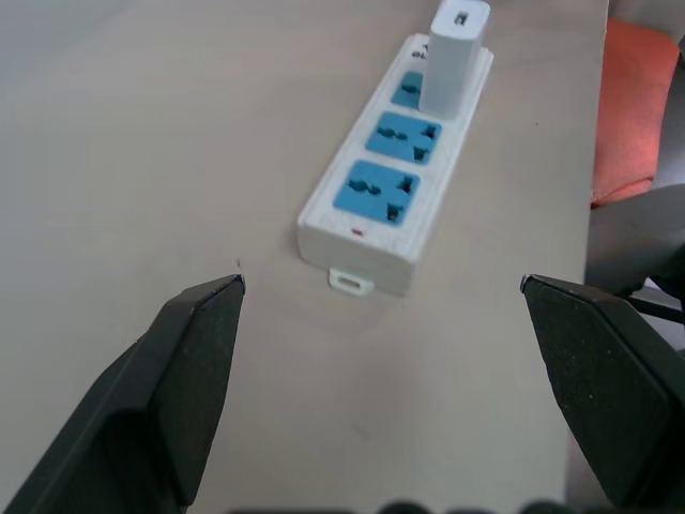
range to the spot at pixel (391, 193): 186 mm
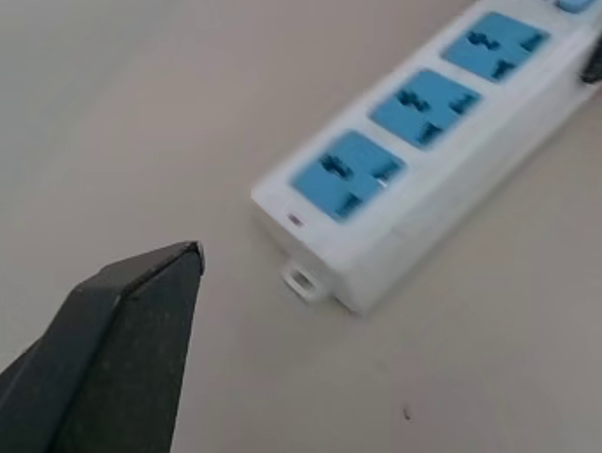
range to the spot at pixel (434, 399): 211 mm
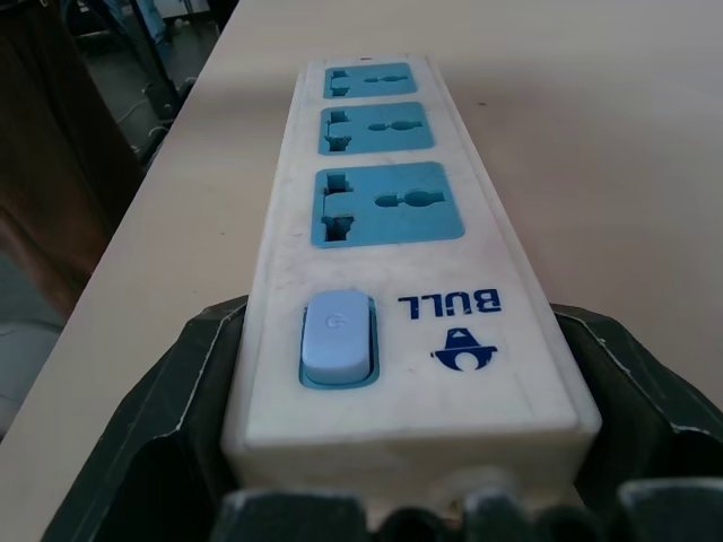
range to the spot at pixel (549, 361): 67 mm
